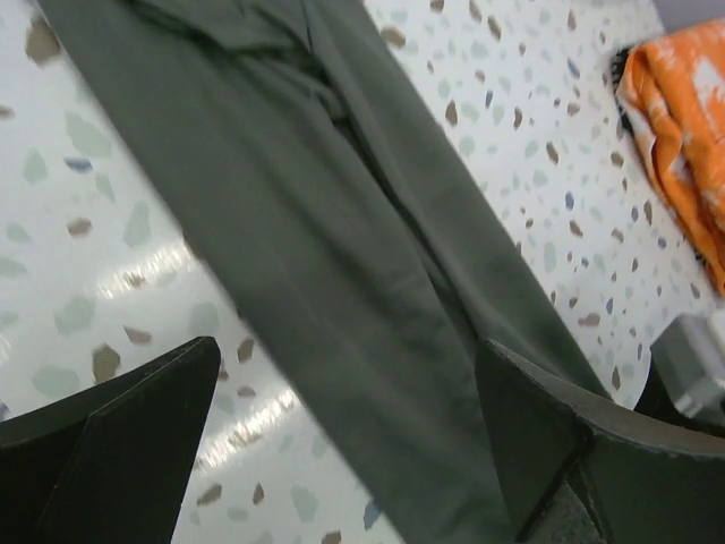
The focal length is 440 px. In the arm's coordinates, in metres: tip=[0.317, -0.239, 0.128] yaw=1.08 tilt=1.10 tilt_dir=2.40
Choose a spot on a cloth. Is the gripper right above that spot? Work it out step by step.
Cloth: pixel (306, 170)
Where the gripper would land: (262, 354)
Error right in the image ~ 0.021 m
Error up in the image ~ 0.112 m
Image right, in the arm's axes = (cos(yaw), sin(yaw)) = (cos(1.08), sin(1.08)) = (0.471, 0.882)
Image up, in the arm's axes = (-sin(yaw), cos(yaw)) = (-0.882, 0.471)
Move = error right * image right + error up * image up = 0.021 * (0.471, 0.882) + 0.112 * (-0.882, 0.471) = (-0.089, 0.071) m
Goal = tip + move = (0.317, -0.239) + (-0.089, 0.071) = (0.228, -0.168) m
Length of the move = sqrt((-0.089)**2 + 0.071**2) = 0.114 m
Lined up (within 0.02 m)? 0.114 >= 0.02, so no
